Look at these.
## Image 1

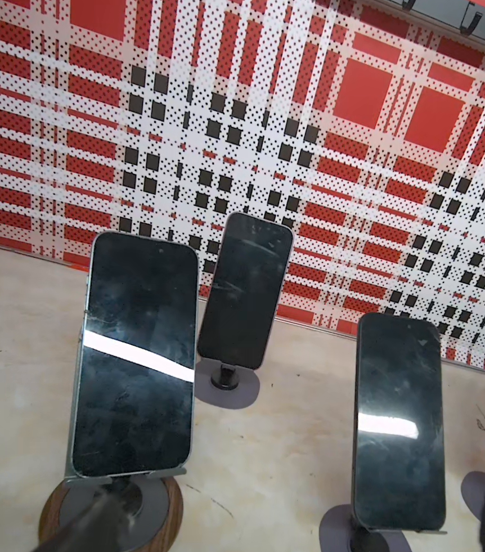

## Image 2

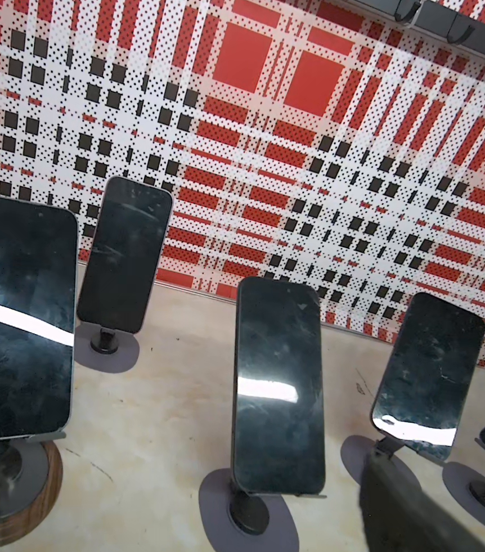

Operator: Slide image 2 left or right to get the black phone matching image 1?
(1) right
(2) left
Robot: (1) right
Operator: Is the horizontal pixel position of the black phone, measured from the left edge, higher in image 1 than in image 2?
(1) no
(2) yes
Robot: (2) yes
